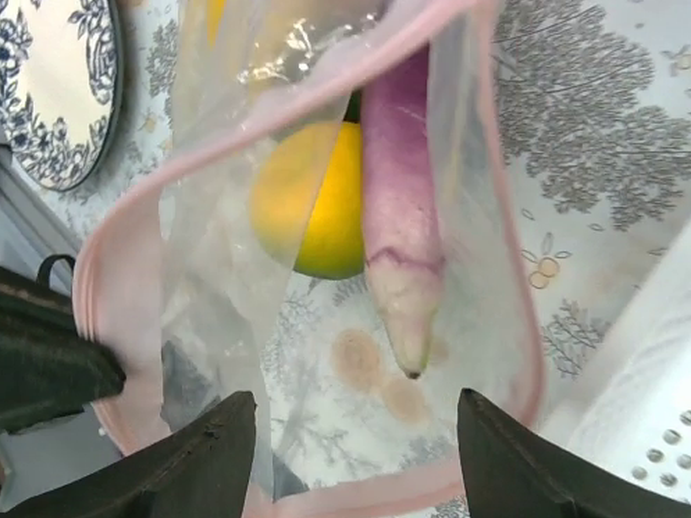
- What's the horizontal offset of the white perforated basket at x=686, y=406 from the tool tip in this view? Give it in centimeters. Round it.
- right 14 cm
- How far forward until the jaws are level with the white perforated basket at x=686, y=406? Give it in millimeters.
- 47 mm
